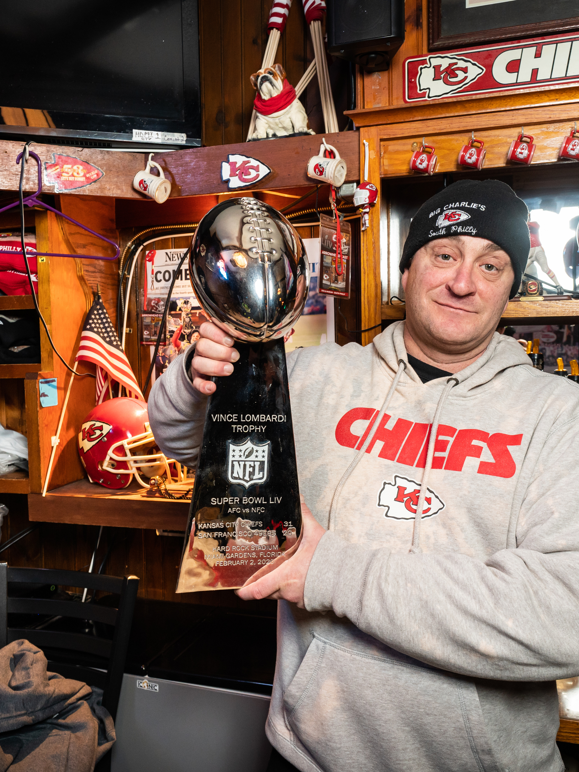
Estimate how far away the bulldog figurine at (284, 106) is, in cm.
161.8
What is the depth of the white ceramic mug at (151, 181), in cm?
163.4
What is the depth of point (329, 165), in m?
1.495
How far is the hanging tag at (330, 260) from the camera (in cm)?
154.6
